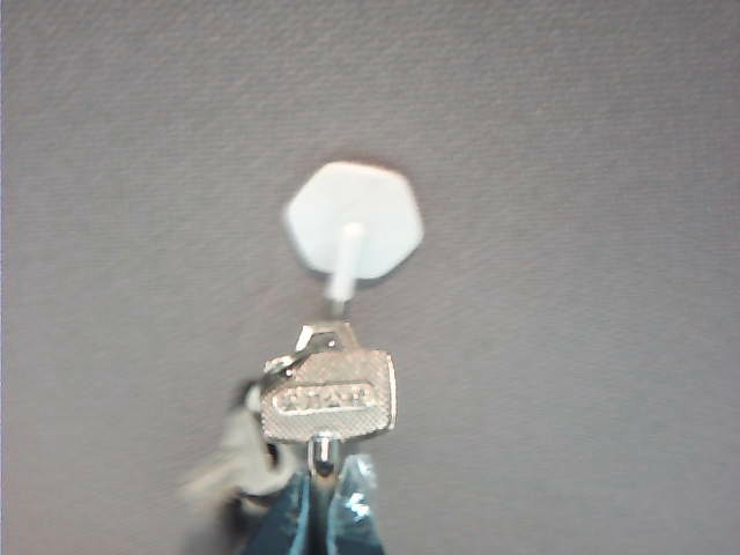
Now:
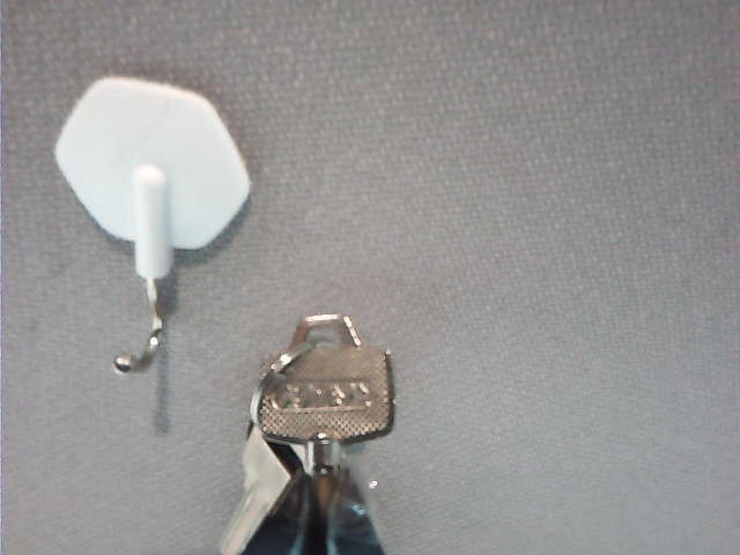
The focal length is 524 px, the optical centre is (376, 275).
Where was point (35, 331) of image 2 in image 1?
[239, 332]
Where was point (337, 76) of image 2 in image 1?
[501, 161]
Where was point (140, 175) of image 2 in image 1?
[346, 229]
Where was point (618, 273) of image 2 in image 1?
[705, 303]
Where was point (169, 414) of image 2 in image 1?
hidden
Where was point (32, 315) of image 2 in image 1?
[240, 320]
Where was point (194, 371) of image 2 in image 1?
hidden
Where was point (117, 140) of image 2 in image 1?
[334, 205]
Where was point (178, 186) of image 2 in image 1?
[372, 236]
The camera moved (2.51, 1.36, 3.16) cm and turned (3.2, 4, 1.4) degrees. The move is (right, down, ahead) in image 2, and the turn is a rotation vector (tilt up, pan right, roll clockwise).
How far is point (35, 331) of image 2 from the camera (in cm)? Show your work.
In image 1: (239, 332)
Lens distortion: small
With the camera's turn undone = (239, 332) rotated by (-3.2, -4, -1.4) degrees = (200, 367)
Shift in x = 200 - 35 = 165 px
Pixels from centre = 200 - 376 = -176 px
Depth = (focal length · move right - pixels from centre · move ahead) / shift = (524 · 2.51 - (-176) · 3.16) / 165 = (1315.24 - (-556.16)) / 165 = 1871.4 / 165 = 11.3 cm
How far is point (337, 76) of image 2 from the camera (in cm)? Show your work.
In image 1: (501, 161)
Lens distortion: small
With the camera's turn undone = (501, 161) rotated by (-3.2, -4, -1.4) degrees = (459, 190)
Shift in x = 459 - 337 = 122 px
Pixels from centre = 459 - 376 = 83 px
Depth = (focal length · move right - pixels from centre · move ahead) / shift = (524 · 2.51 - 83 · 3.16) / 122 = (1315.24 - 262.28) / 122 = 1052.96 / 122 = 8.6 cm
